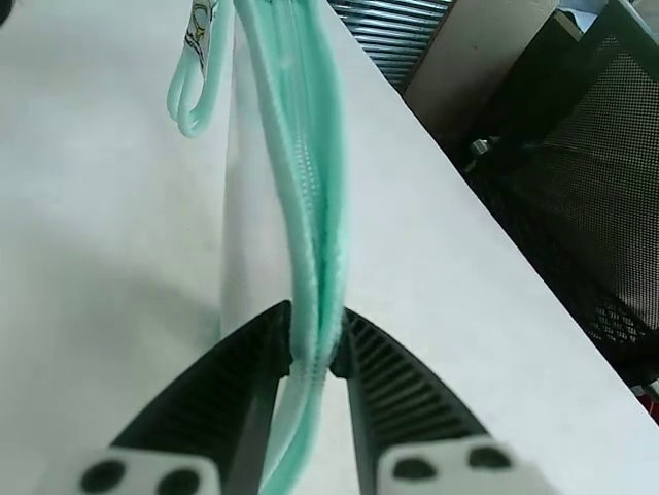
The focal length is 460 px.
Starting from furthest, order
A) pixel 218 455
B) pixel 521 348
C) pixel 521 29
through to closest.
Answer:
pixel 521 29, pixel 521 348, pixel 218 455

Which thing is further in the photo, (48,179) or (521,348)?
(521,348)

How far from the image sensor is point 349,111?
458mm

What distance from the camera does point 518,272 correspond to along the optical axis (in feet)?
1.494

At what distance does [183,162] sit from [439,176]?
25.6 centimetres

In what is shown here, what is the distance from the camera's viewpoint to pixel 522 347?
1.327ft

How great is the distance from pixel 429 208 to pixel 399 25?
0.756 m

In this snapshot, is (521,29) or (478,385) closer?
(478,385)

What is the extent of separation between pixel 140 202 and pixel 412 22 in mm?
933

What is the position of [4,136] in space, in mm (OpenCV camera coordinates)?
(-203, -67, 280)

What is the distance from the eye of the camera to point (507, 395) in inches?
14.50

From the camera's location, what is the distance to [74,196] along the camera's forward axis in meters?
0.283

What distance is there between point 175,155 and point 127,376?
160 mm

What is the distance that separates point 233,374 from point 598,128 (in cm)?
77.8

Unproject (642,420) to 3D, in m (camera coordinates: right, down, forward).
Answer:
(0.280, 0.160, 0.431)

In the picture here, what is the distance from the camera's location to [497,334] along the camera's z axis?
0.398 meters

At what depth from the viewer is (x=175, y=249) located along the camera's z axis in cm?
29.9

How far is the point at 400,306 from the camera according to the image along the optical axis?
1.188 ft

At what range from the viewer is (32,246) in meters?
0.258

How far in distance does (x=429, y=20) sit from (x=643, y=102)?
21.91 inches

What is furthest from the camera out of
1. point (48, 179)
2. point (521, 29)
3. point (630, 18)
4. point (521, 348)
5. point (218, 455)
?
point (521, 29)

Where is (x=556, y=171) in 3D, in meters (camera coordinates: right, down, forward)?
(0.363, -0.128, 0.783)
